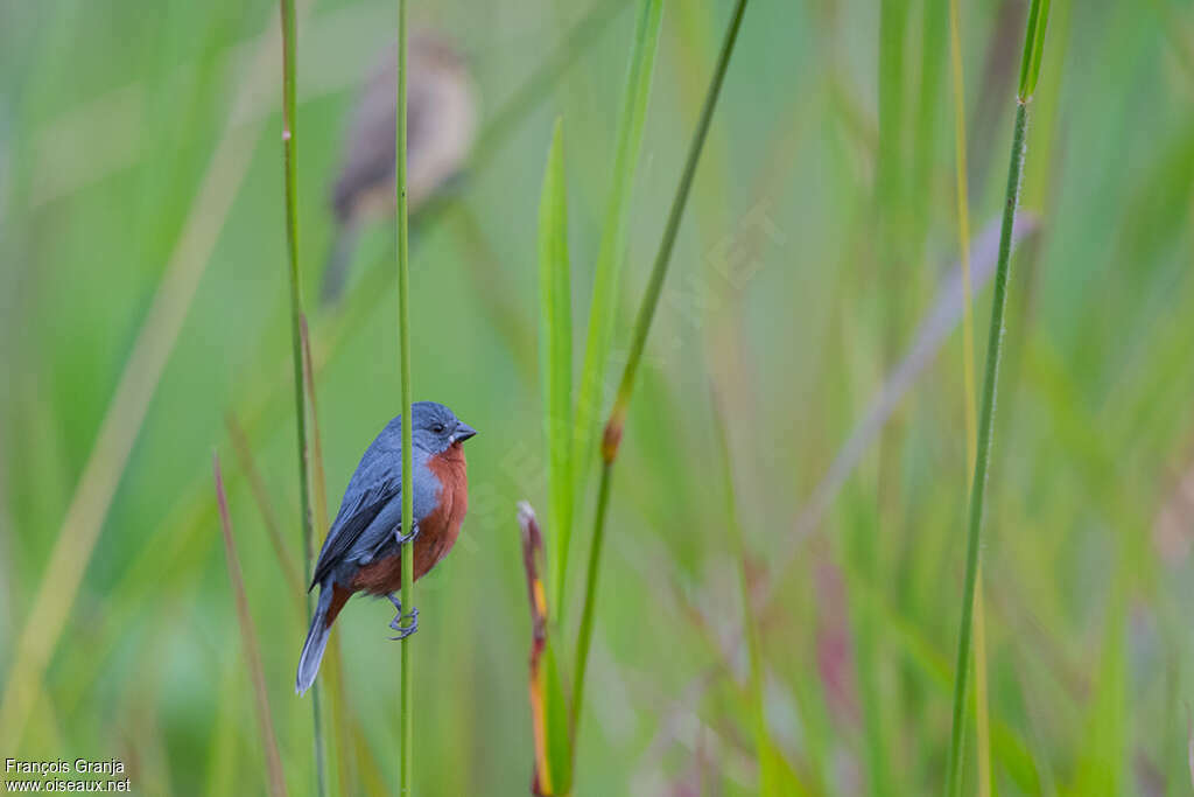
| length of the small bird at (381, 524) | 3.9 inches |
